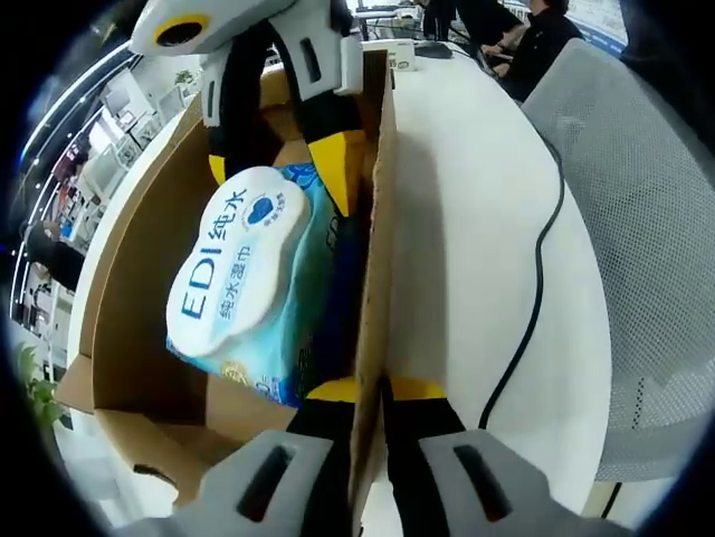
Input: Is point (222, 361) more in the foreground than point (353, 196)? Return a boolean.
Output: True
Input: Quick one: depth of point (276, 289), in cm? No need to be exact. Leave out the unit.
Output: 8
Input: What's the spatial distance between point (276, 289) and point (222, 361), in cm? No need to be exact. Leave out the unit.
Output: 4
Input: How far does the camera sit from point (264, 327), in cm? No need to be exact. Leave out the unit.
Output: 8
